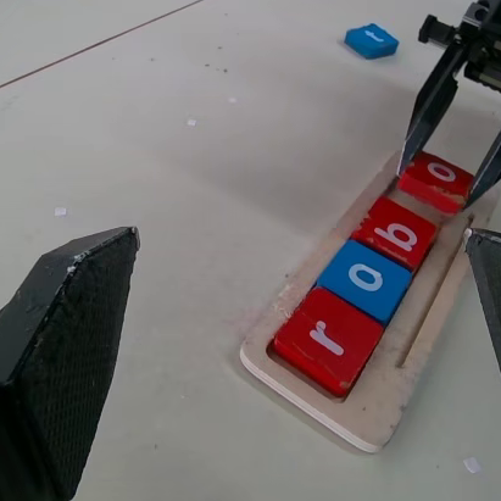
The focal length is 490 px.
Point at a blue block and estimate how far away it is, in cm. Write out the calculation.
Pixel: (368, 280)
Endpoints: (333, 259), (400, 300)
Size in pixels = sqrt((400 - 333)**2 + (300 - 259)**2) = 79 px
Physical size ~ 3.1 cm
Depth = focal length * physical size / size in pixels = 490 * 3.1 / 79 = 19.2 cm
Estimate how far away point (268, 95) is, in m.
0.293
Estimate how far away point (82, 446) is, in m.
0.072
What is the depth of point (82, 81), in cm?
27.1
